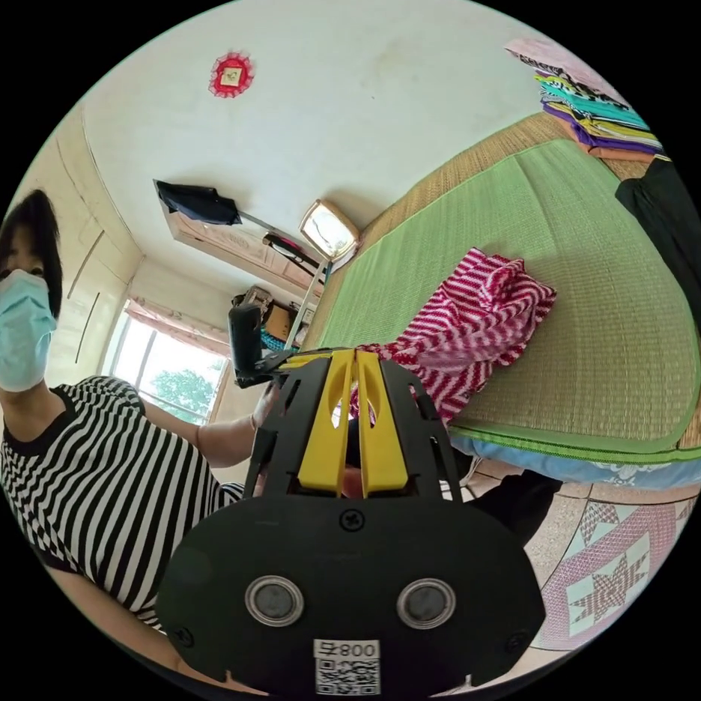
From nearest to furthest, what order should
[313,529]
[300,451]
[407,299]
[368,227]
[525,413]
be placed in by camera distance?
[313,529]
[300,451]
[525,413]
[407,299]
[368,227]

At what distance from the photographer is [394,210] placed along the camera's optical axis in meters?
0.77

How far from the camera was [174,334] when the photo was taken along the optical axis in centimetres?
205.4

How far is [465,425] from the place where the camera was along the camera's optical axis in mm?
249

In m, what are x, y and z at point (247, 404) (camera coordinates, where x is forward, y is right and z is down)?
(2.502, -1.339, 0.683)

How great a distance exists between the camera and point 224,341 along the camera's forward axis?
2.38 m

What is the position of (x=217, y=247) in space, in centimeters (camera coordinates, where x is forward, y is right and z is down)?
(163.4, -124.4, -98.1)

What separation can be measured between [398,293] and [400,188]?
0.57 m

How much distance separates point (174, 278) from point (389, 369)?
3137 mm

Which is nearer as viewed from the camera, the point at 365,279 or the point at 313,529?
the point at 313,529

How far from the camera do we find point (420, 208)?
0.60m

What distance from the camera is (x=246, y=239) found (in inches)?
54.23

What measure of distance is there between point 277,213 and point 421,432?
4.427ft

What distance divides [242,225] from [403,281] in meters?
1.30

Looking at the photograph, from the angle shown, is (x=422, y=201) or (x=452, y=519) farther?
(x=422, y=201)

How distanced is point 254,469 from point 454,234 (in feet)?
1.79

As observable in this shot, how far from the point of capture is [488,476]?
0.54 m

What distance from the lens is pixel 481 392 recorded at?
0.25 meters

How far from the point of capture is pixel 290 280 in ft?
6.30

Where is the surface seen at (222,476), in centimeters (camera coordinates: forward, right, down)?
(211.7, -165.5, 159.8)

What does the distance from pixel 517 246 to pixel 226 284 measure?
2.68 metres

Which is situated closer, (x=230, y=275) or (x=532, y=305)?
(x=532, y=305)

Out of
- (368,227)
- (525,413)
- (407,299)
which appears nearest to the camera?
(525,413)
